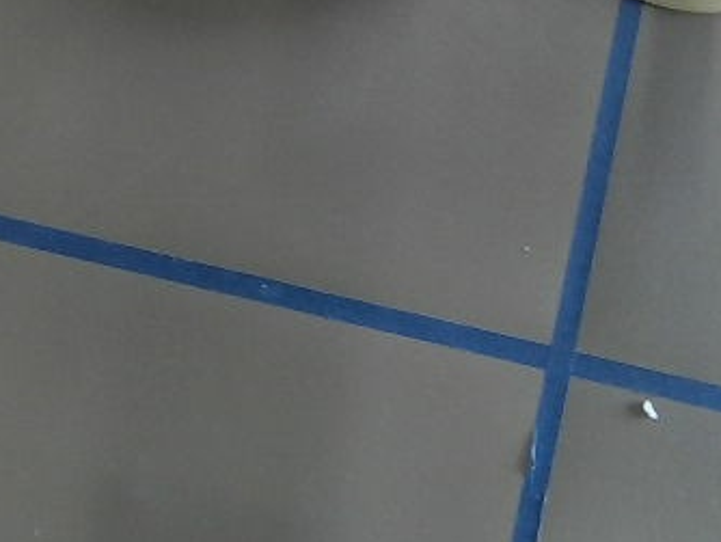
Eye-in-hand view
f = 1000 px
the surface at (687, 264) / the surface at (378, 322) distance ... 13 cm.
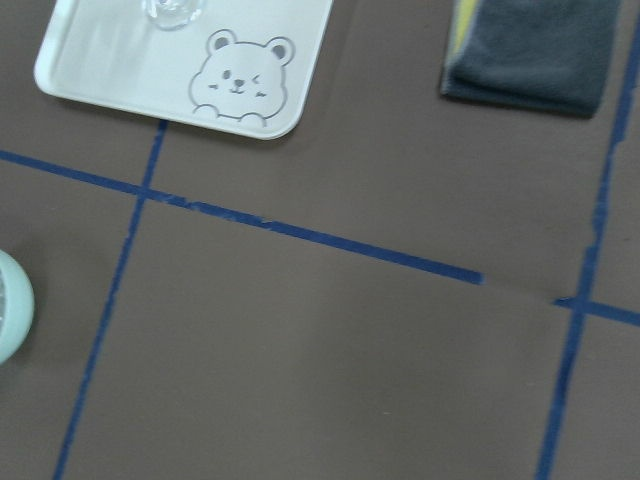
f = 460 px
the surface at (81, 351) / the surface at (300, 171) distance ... 27 cm.
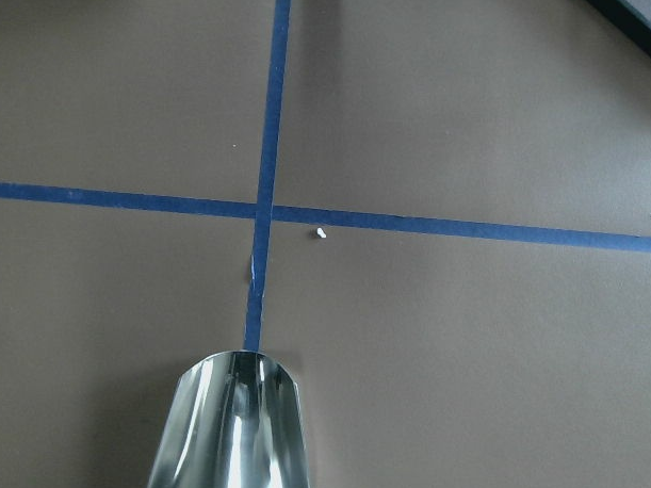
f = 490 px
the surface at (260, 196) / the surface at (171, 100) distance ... 9 cm.
